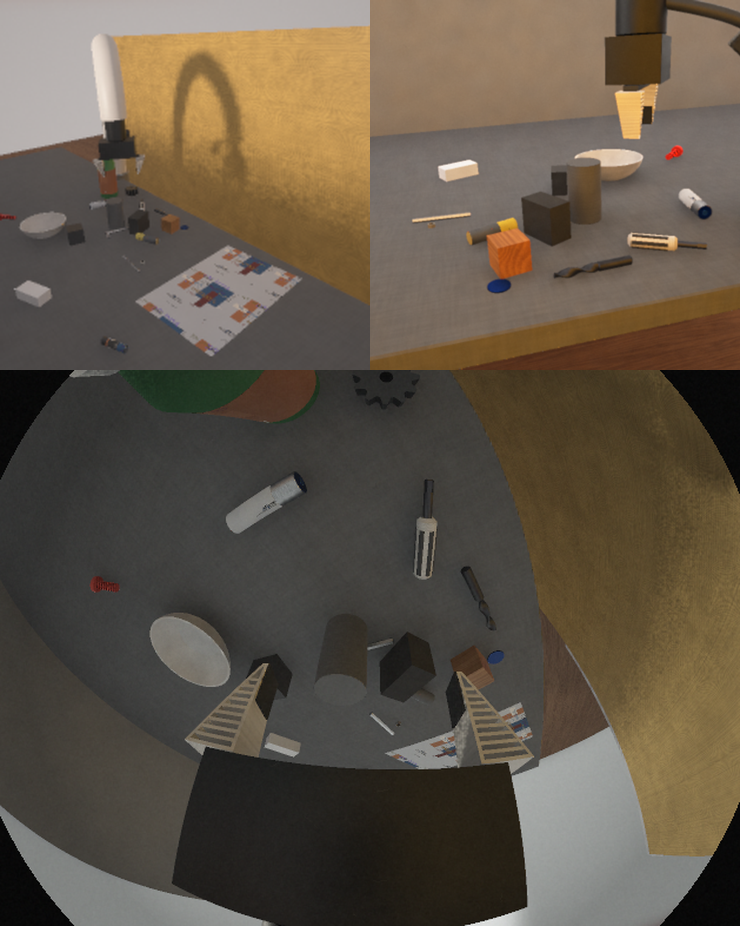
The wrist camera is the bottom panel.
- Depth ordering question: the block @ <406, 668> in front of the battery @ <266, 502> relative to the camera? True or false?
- False
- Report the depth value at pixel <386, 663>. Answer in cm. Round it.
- ~29 cm
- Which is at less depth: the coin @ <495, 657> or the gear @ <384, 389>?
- The gear
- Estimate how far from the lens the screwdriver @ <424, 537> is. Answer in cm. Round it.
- ~18 cm
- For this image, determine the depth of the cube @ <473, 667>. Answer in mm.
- ~271 mm
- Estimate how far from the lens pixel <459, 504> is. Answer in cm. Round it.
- ~18 cm
